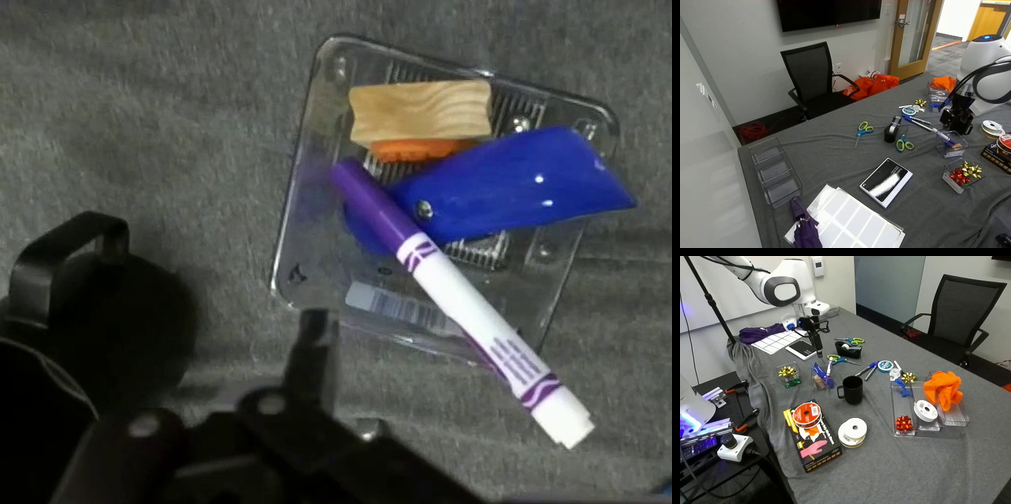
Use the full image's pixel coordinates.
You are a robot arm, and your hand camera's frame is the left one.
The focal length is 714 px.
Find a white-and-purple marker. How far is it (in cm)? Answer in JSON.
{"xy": [461, 298], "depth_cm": 26.0}
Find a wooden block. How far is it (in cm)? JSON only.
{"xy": [422, 110], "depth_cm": 25.6}
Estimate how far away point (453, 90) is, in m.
0.252
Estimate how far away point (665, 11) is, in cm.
28.2
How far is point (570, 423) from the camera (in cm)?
23.7
